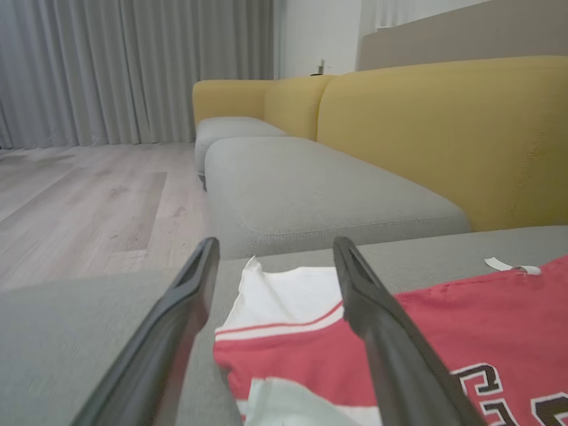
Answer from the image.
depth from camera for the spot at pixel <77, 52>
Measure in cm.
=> 280.7 cm
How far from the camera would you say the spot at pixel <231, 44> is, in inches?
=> 126.8 in
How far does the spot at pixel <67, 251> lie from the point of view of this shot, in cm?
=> 107.1 cm
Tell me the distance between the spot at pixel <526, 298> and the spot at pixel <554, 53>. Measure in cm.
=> 86.7 cm
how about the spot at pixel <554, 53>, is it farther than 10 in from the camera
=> yes
